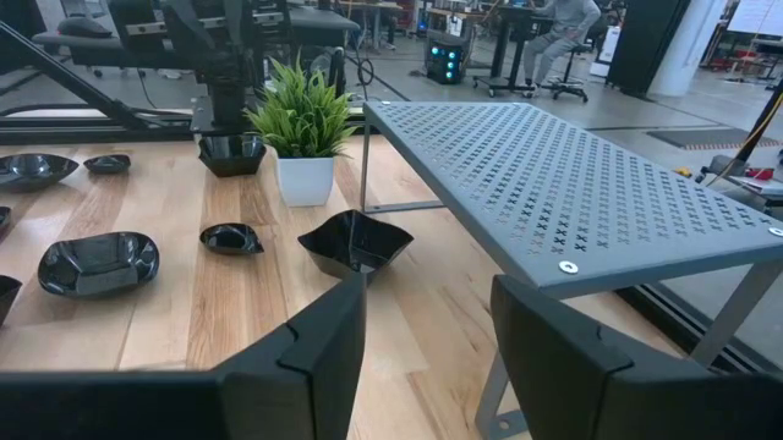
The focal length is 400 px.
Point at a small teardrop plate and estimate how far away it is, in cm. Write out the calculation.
Position in the image: (230, 238)
Opposite edges: (200, 238), (258, 238)
Apparent size = 258 − 200 = 58 px
Physical size ≈ 6.3 cm
Depth = focal length × physical size / apparent size = 400 × 6.3 / 58 = 43.4 cm
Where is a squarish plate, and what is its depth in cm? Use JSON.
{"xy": [356, 242], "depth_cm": 41.3}
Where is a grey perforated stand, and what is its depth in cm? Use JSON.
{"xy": [563, 183], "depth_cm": 29.7}
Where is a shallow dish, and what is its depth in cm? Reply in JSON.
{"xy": [99, 264], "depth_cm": 33.9}
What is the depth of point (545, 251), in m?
0.213
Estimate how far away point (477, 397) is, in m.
0.288
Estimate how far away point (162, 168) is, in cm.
56.7
